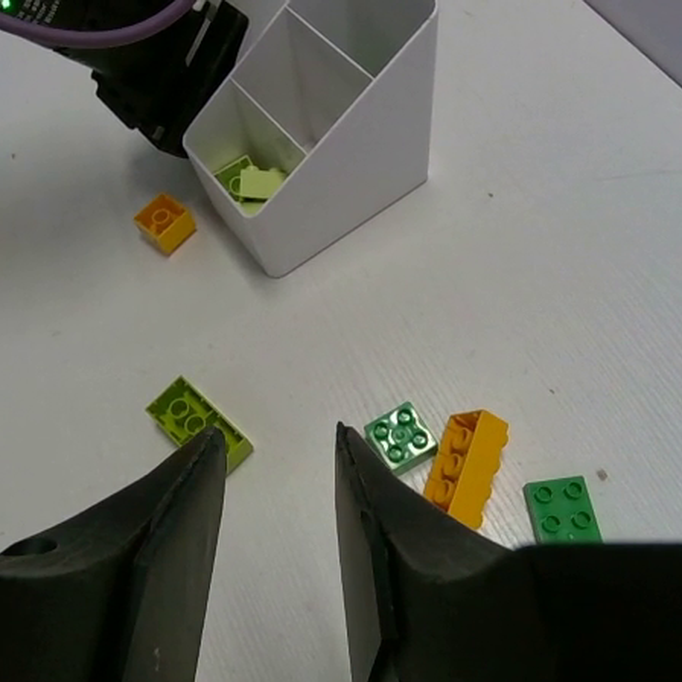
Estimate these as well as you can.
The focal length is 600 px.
[request] In a right-to-left scan of the image, is the lime-yellow studded plastic brick at (180,411) met before or after the midpoint?
A: after
B: before
[reply] A
[request] Rotate the picture 90 degrees clockwise: which edge, bottom or top, is the lime-yellow studded plastic brick at (180,411) now closer to?
A: top
B: bottom
[reply] A
